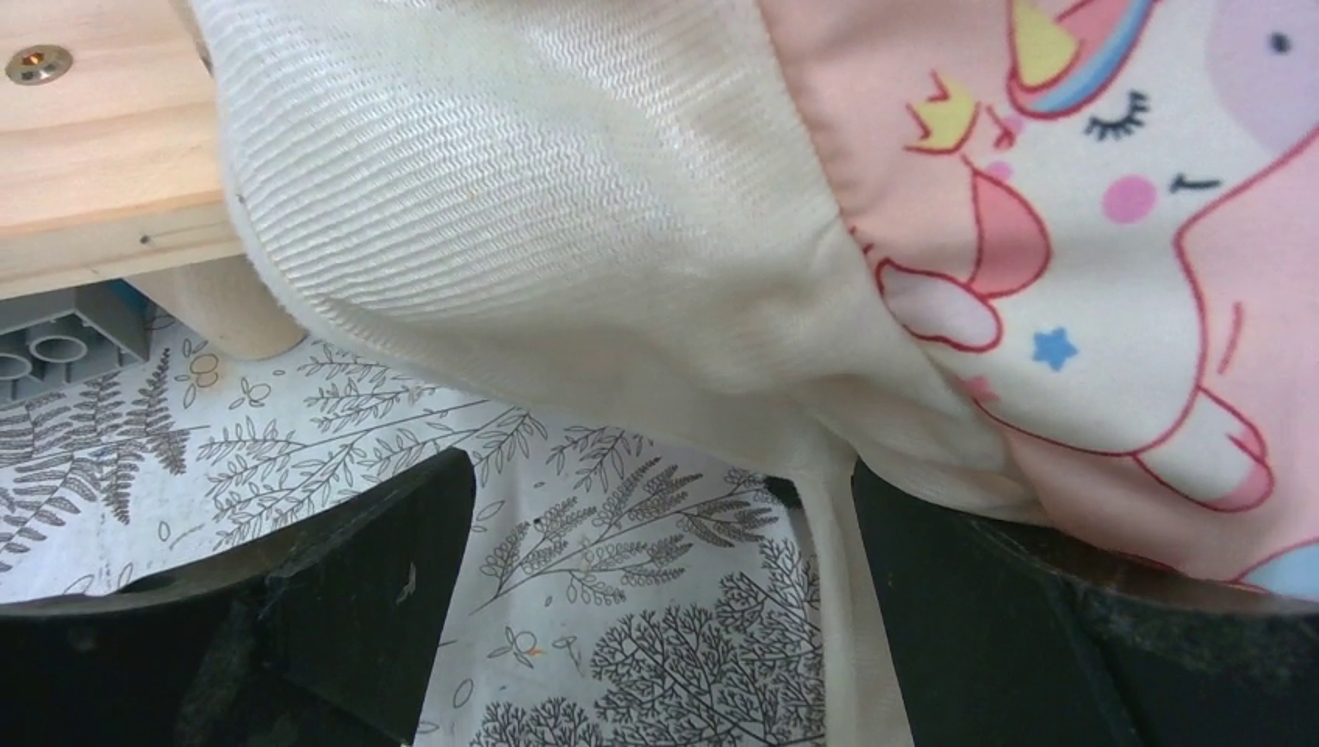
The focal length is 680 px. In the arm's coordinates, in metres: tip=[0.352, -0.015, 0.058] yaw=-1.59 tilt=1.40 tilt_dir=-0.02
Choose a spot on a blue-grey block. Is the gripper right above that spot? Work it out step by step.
Blue-grey block: at (56, 327)
Spot straight below the gripper: (662, 463)
Offset right in the picture ≈ -0.188 m
Offset up in the picture ≈ 0.058 m
Picture right, in the arm's axes = (cos(yaw), sin(yaw)) = (cos(-1.59), sin(-1.59)) = (-0.019, -1.000)
Picture up, in the arm's axes = (-sin(yaw), cos(yaw)) = (1.000, -0.019)
Move = offset right · picture right + offset up · picture up = -0.188 · (-0.019, -1.000) + 0.058 · (1.000, -0.019) = (0.062, 0.187) m
New position = tip + move = (0.352, -0.015) + (0.062, 0.187) = (0.414, 0.172) m
Length of the move = √(0.062² + 0.187²) = 0.197 m
Lined up (within 0.02 m)? 0.197 ≥ 0.02, so no
